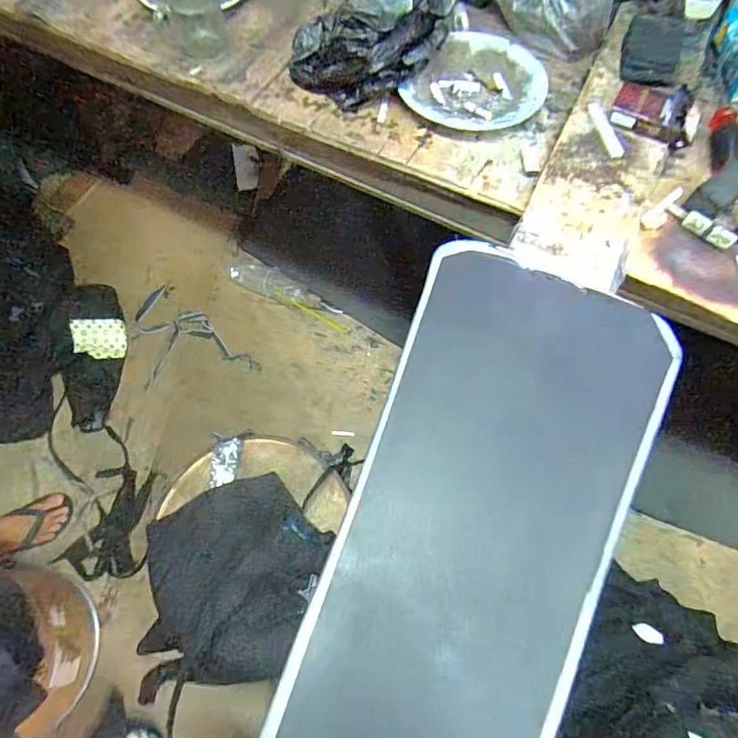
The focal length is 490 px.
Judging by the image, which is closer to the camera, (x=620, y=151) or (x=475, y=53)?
(x=620, y=151)

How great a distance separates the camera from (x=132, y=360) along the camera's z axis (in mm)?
1351

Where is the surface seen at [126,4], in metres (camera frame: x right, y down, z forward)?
(-0.355, -0.534, 0.720)

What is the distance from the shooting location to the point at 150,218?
1533 mm

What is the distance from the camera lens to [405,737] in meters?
0.353

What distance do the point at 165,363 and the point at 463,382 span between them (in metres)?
1.112

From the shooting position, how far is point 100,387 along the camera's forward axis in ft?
4.305

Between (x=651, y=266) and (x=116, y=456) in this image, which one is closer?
(x=651, y=266)

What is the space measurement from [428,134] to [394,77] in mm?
83

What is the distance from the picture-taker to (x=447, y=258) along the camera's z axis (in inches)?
20.36

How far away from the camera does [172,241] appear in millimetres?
1507

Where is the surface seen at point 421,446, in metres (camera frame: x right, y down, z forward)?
(0.047, 0.069, 0.435)

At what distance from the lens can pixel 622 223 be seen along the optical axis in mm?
562

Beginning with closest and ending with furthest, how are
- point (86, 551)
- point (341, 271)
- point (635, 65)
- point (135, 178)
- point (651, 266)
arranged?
point (651, 266)
point (635, 65)
point (86, 551)
point (341, 271)
point (135, 178)

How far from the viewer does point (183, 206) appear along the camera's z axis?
1.558 m

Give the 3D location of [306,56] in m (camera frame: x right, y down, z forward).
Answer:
(-0.082, -0.411, 0.648)

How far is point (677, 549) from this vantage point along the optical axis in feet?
3.979

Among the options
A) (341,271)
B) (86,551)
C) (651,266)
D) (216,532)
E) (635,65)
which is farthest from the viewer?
(341,271)

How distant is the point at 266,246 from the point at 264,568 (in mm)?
998

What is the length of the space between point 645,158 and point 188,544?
868 millimetres

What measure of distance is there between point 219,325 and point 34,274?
523 mm

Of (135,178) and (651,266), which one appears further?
(135,178)

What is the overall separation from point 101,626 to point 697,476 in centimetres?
145.5
